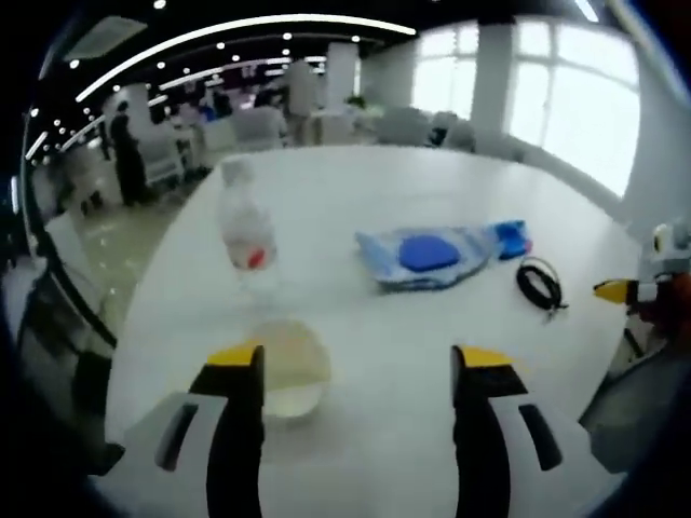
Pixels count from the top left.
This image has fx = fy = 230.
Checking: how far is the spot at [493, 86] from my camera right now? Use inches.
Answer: 76.5
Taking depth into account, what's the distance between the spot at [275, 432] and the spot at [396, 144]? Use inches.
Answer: 94.0
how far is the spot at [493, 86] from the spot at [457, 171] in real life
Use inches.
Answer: 100.0
